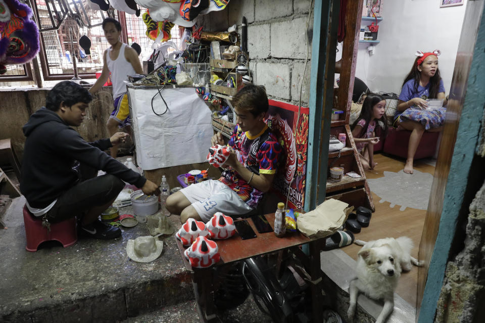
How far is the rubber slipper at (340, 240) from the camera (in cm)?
251.0
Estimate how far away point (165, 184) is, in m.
3.521
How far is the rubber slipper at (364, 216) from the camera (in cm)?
290.6
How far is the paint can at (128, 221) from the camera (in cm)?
308.2
